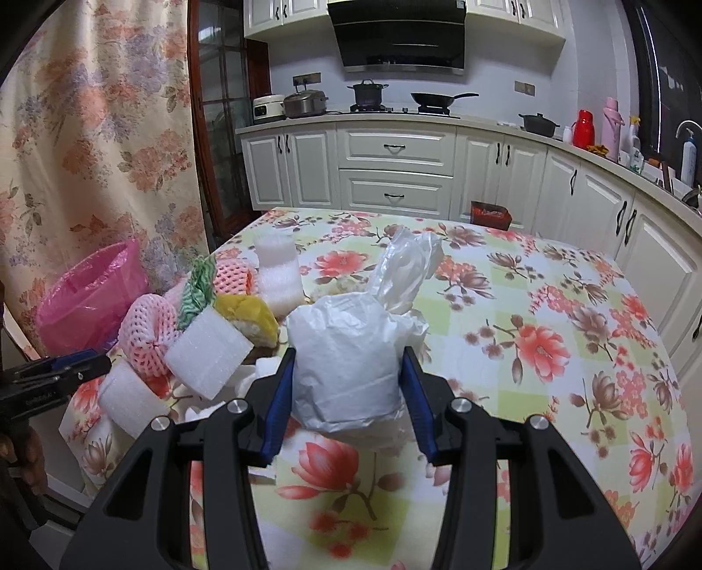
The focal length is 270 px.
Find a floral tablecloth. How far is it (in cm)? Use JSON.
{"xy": [548, 350], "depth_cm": 23.5}
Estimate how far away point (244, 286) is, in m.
0.28
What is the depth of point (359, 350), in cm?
10.5
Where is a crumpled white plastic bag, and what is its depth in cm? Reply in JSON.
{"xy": [345, 365], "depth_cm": 10.3}
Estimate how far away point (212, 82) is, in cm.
140.2
